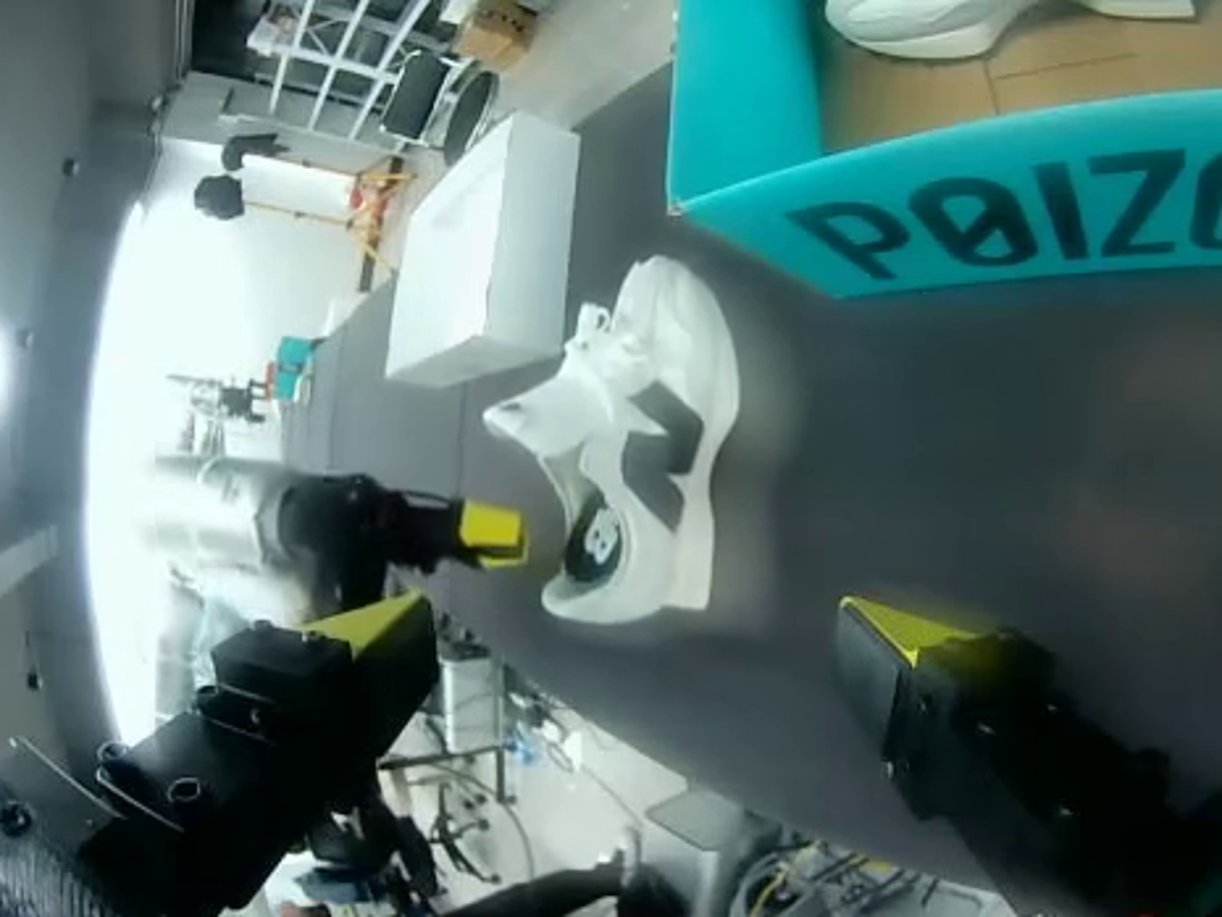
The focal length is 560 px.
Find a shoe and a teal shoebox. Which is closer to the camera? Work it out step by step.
Shoe: at (626, 426), depth ≈ 38.4 cm
Teal shoebox: at (873, 216), depth ≈ 22.7 cm
Compare the depths: 22.7 < 38.4
Closer: teal shoebox
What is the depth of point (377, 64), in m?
3.366
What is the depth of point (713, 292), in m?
0.448
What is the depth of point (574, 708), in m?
0.537
